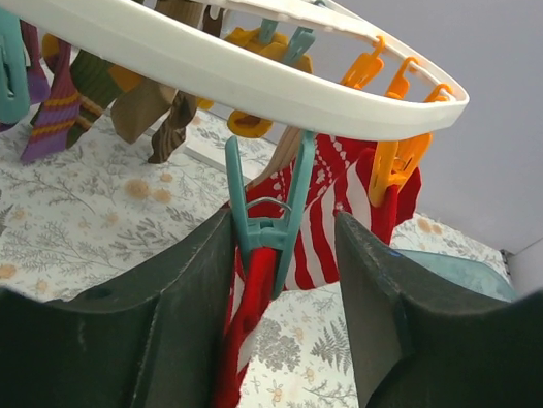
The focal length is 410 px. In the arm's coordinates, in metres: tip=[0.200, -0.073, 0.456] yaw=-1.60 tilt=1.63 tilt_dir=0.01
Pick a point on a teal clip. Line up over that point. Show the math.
Teal clip: at (256, 232)
Going straight down, the gripper lands at: (284, 221)
Gap right in the picture ≈ -0.012 m
Gap up in the picture ≈ -0.010 m
Picture right, in the arm's axes = (cos(yaw), sin(yaw)) = (cos(-1.60), sin(-1.60)) = (-0.029, -1.000)
Picture up, in the arm's axes = (-sin(yaw), cos(yaw)) = (1.000, -0.029)
Move = gap right × picture right + gap up × picture up = -0.012 × (-0.029, -1.000) + (-0.010) × (1.000, -0.029) = (-0.010, 0.012) m
Target = tip + move = (0.200, -0.073) + (-0.010, 0.012) = (0.190, -0.061) m
Length of the move = √((-0.010)² + 0.012²) = 0.016 m
Lined up before moving (within 0.02 m)? 0.016 < 0.02, so yes
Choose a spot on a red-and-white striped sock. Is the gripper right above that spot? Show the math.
Red-and-white striped sock: at (313, 269)
Going straight down, the gripper lands at: (284, 221)
Gap right in the picture ≈ 0.098 m
Gap up in the picture ≈ 0.075 m (measured in the arm's xy plane; from this camera angle, the point appears below the landing spot)
Picture right, in the arm's axes = (cos(yaw), sin(yaw)) = (cos(-1.60), sin(-1.60)) = (-0.029, -1.000)
Picture up, in the arm's axes = (-sin(yaw), cos(yaw)) = (1.000, -0.029)
Move = gap right × picture right + gap up × picture up = 0.098 × (-0.029, -1.000) + 0.075 × (1.000, -0.029) = (0.072, -0.100) m
Target = tip + move = (0.200, -0.073) + (0.072, -0.100) = (0.272, -0.173) m
Length of the move = √(0.072² + (-0.100)²) = 0.123 m
Lined up (within 0.02 m)? 0.123 ≥ 0.02, so no
